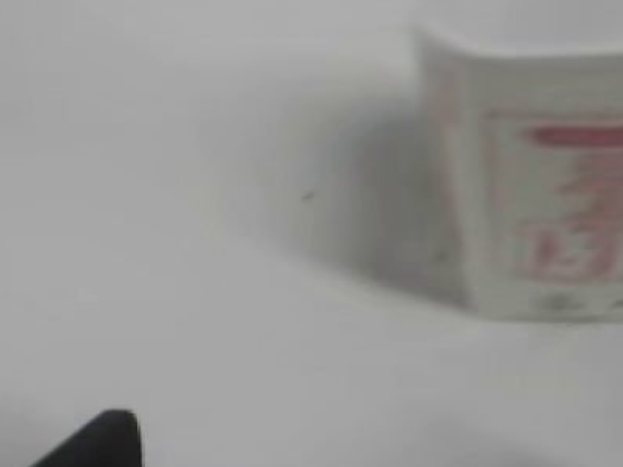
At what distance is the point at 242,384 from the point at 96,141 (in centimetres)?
8.1

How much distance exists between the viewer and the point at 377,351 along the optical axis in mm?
165

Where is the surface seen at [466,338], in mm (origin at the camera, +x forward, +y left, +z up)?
(162, -33, -22)

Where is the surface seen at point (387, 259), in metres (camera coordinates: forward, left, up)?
(0.175, -0.017, -0.006)

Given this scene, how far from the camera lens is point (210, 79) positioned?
21.2 centimetres

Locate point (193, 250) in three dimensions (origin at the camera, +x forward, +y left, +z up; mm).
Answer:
(186, 28, -4)

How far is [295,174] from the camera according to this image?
191 millimetres

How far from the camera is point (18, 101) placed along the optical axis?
219 mm

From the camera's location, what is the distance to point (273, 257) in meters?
0.180

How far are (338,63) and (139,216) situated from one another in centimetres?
6.5

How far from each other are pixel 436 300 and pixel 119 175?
87 mm

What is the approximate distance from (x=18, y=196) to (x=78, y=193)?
0.051 ft

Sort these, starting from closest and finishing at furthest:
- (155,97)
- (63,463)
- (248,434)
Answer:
(63,463) < (248,434) < (155,97)

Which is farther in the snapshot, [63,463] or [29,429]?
[29,429]

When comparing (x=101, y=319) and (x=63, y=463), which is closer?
(x=63, y=463)

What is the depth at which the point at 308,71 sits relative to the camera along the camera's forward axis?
20.8 cm

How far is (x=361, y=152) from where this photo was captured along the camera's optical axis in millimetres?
191

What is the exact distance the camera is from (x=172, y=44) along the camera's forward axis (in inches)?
8.70

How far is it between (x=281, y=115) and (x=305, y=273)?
0.154ft

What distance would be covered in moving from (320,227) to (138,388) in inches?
2.11

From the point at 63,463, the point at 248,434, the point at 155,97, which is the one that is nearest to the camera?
the point at 63,463

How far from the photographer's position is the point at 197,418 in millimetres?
164
